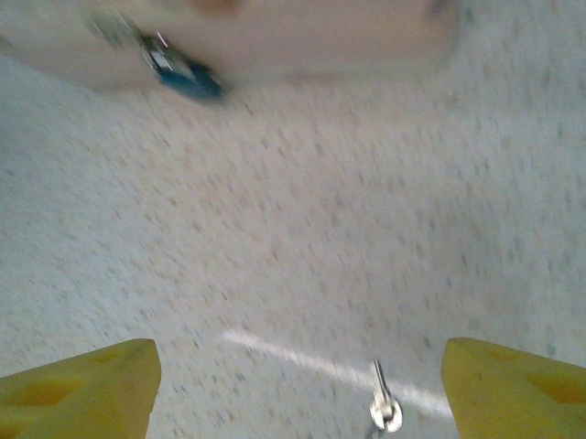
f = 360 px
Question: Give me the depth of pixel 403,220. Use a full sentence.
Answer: Along the camera's viewing axis, pixel 403,220 is 16.5 cm out.

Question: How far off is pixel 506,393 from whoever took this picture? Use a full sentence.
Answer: Pixel 506,393 is at a depth of 6.7 cm.

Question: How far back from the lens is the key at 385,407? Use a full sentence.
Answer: The key at 385,407 sits 16.7 cm from the camera.

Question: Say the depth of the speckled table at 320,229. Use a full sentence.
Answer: The speckled table at 320,229 has a depth from the camera of 18.1 cm.

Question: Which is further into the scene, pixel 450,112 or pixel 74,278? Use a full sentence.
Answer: Between pixel 450,112 and pixel 74,278, the one lying at greater depth is pixel 74,278.

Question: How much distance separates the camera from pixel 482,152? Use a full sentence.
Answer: The range from the camera to pixel 482,152 is 15.2 cm.

